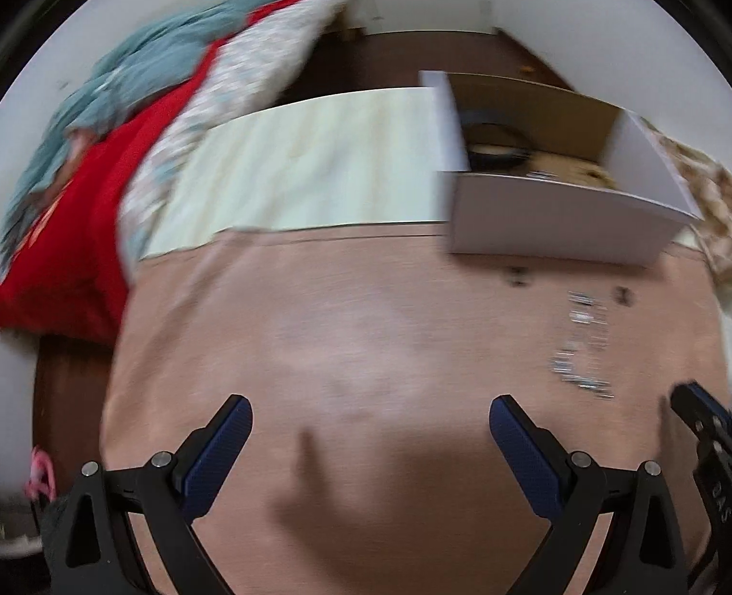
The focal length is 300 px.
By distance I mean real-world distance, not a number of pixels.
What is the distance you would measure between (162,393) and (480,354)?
0.708 ft

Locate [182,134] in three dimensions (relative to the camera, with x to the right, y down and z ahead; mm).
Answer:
(-232, -211, 279)

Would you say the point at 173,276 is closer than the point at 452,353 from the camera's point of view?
No

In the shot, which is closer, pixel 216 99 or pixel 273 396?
pixel 273 396

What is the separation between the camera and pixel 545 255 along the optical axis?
16.3 centimetres

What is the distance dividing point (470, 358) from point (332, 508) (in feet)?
0.371

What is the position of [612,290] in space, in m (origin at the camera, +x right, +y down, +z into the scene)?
(0.168, -0.007, 0.149)

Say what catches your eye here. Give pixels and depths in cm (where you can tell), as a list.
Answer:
- box (555,226): 13.5 cm
- bracelet (581,351)

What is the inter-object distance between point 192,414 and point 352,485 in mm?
115

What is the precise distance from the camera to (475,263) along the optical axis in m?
0.173

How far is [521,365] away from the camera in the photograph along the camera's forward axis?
14.4 centimetres

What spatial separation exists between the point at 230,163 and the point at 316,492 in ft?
0.977

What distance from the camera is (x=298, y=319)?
17.7 centimetres

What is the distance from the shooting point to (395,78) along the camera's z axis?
41.63 inches

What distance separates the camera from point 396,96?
26.2cm

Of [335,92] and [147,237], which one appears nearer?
[147,237]

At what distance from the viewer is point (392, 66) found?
44.21 inches

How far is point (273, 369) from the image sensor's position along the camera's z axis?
166 mm
